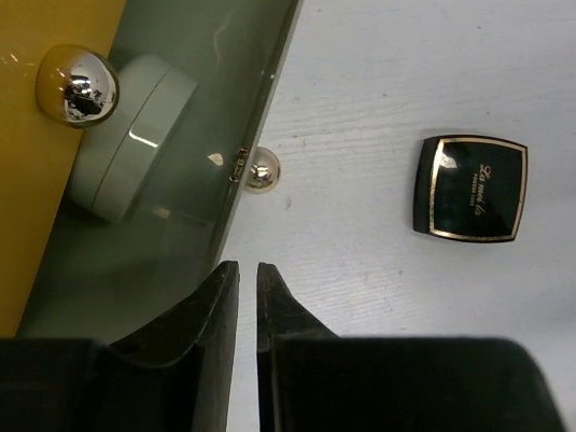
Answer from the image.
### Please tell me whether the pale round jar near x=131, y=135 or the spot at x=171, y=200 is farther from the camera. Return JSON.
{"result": "spot at x=171, y=200"}

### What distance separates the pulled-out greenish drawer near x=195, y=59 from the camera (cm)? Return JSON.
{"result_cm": 24.0}

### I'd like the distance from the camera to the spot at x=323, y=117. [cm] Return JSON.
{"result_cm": 27.0}

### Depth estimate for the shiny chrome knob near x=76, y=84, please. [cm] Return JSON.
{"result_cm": 11.3}

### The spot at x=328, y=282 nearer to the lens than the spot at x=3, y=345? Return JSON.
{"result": false}

